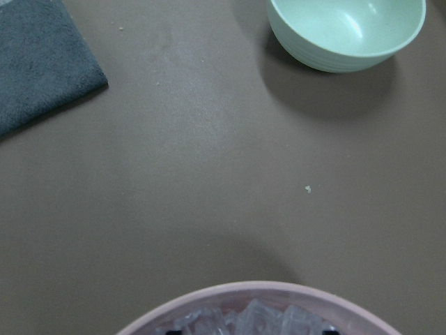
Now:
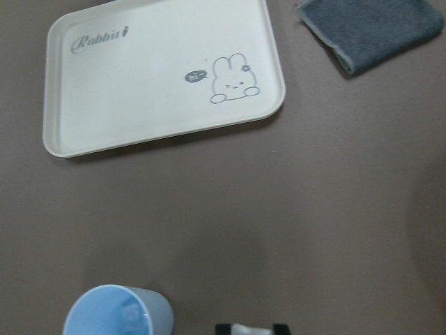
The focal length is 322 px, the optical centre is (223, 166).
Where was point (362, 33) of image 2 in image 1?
out of view
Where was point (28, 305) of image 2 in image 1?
out of view
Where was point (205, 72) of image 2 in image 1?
out of view
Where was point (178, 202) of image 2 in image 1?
out of view
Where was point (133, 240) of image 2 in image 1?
out of view
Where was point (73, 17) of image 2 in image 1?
out of view
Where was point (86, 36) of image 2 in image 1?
out of view
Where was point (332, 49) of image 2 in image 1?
out of view
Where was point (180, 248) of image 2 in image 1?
out of view
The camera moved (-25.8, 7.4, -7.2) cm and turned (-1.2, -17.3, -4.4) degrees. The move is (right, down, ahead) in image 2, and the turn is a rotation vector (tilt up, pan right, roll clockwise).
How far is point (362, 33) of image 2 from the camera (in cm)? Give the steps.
Match in image 1: out of view, so can't triangulate
Estimated depth ≈ 37.3 cm
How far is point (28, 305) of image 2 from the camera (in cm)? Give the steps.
Match in image 1: out of view, so can't triangulate
Estimated depth ≈ 35.8 cm
